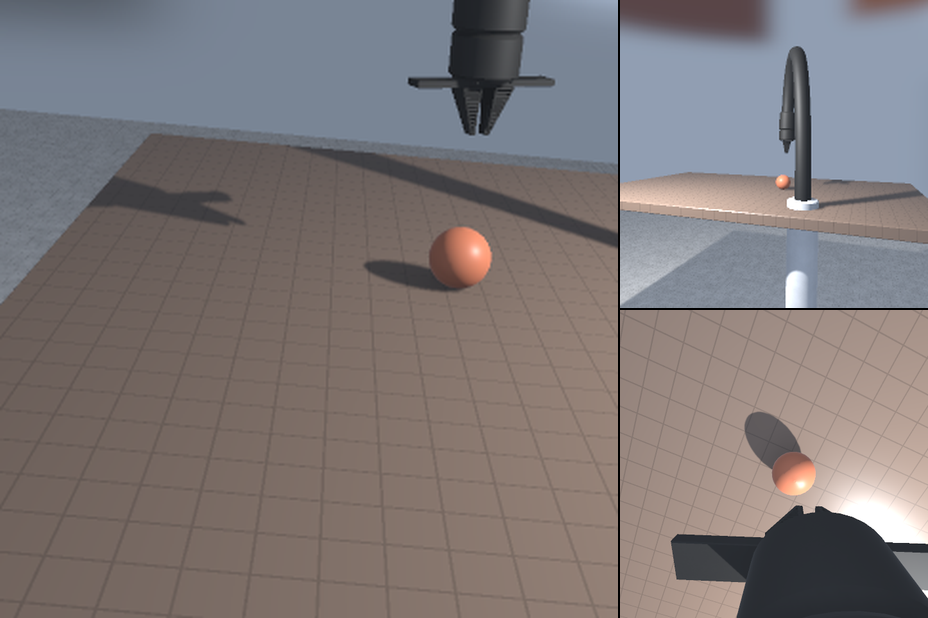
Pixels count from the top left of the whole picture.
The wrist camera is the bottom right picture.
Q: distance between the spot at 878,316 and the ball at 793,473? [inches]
8.3
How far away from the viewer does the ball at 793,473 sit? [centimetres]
21.2
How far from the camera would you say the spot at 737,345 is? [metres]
0.228
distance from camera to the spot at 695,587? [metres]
0.340
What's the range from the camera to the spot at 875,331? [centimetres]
21.4
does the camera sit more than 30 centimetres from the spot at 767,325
No
